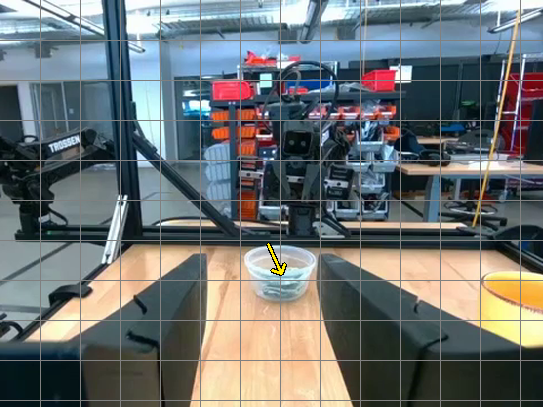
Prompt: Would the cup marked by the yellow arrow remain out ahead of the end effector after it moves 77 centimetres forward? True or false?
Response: false

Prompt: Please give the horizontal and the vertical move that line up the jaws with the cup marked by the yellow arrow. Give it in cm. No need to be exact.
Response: To point right at the cup marked by the yellow arrow, I need to shift 6 centimetres right and 20 centimetres down.

